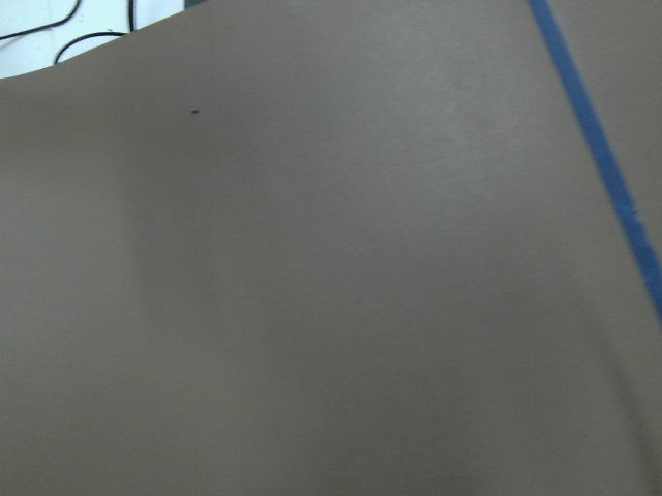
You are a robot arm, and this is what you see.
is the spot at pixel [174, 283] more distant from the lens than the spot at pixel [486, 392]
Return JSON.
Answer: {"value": true}
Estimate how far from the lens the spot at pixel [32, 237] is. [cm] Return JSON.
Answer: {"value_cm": 31.7}
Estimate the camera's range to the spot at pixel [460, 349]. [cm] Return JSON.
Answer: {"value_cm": 24.8}
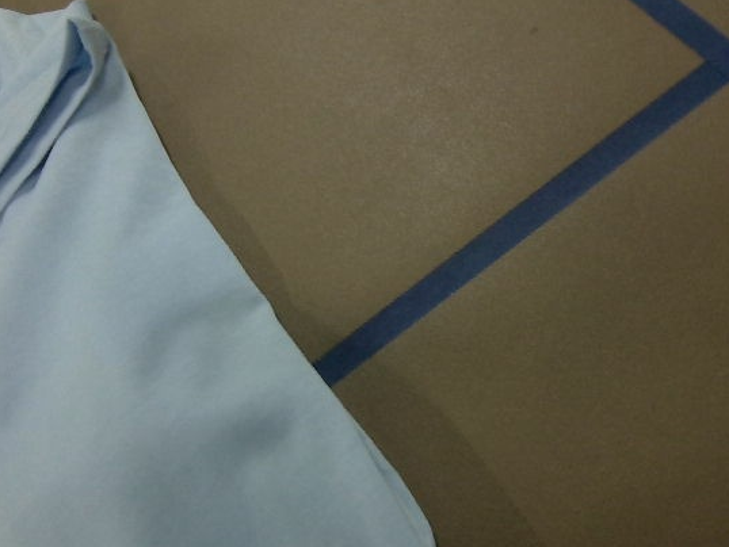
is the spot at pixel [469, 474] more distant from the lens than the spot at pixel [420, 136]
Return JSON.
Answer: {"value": false}
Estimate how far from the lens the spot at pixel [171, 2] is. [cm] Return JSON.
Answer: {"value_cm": 26.9}
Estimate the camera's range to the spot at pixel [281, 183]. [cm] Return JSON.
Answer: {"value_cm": 22.4}
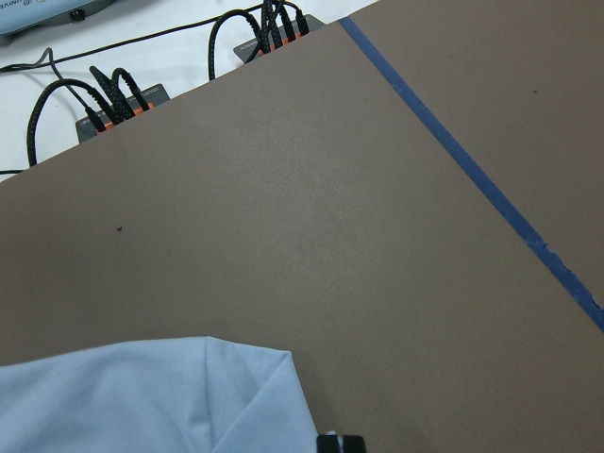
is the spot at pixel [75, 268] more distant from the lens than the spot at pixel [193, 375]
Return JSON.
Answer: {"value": true}
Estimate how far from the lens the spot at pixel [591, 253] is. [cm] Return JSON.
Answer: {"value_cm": 25.5}
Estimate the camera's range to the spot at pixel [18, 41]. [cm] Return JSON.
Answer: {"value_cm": 50.3}
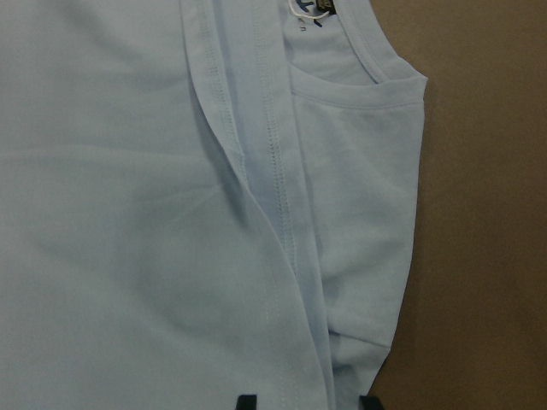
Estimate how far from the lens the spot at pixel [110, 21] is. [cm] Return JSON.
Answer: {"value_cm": 31.2}
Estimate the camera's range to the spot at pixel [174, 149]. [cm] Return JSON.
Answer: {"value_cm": 26.2}
